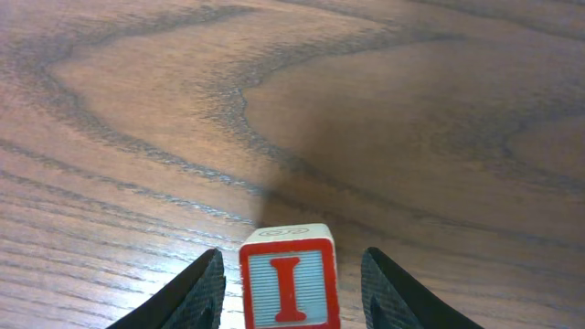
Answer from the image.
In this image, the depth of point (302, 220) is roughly 12.2 cm.
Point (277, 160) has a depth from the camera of 12.3 cm.
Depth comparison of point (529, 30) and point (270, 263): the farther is point (529, 30).
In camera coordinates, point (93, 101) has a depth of 12.9 cm.
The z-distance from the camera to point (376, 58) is 12.3 cm.
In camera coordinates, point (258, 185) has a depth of 12.3 cm.
